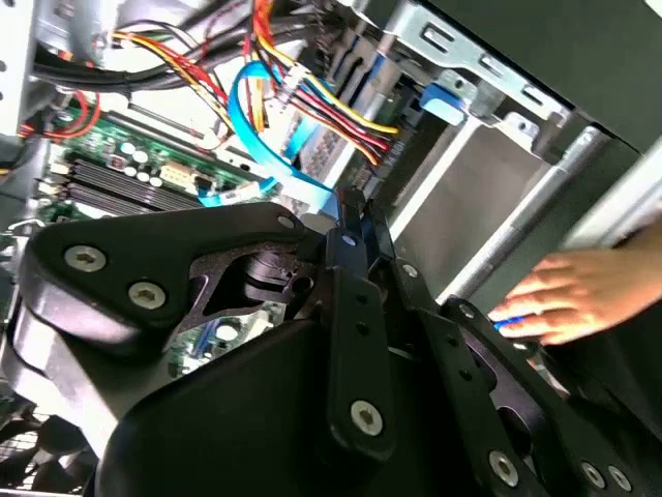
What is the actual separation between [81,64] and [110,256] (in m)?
0.20

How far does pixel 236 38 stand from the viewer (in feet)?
0.71

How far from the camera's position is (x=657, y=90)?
15.2cm

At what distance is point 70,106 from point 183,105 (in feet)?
0.24

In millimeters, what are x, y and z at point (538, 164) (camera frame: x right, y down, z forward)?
(100, -39, 194)

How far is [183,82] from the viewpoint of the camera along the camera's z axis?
0.797ft

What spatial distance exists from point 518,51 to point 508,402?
0.11 metres

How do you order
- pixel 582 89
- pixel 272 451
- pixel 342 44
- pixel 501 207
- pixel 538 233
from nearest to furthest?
1. pixel 272 451
2. pixel 582 89
3. pixel 538 233
4. pixel 501 207
5. pixel 342 44

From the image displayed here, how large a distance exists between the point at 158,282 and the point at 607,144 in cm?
17.6

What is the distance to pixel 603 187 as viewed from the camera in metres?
0.17

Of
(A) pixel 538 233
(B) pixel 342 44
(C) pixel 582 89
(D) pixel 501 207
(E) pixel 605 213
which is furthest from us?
(E) pixel 605 213

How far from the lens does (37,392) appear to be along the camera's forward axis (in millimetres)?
79

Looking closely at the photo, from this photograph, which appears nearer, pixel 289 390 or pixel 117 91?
pixel 289 390

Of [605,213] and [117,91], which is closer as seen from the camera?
[117,91]

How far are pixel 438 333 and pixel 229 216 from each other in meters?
0.06

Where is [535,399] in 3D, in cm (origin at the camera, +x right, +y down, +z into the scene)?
(4.8, 3.6, 9.5)

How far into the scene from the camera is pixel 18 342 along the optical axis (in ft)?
0.24

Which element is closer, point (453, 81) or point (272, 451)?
point (272, 451)

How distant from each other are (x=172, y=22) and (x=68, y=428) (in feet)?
1.02

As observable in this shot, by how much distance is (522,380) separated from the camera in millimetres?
101

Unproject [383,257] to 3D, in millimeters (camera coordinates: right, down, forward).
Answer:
(17, 3, 130)

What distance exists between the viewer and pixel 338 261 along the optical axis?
10.9 cm

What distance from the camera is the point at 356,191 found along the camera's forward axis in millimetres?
162
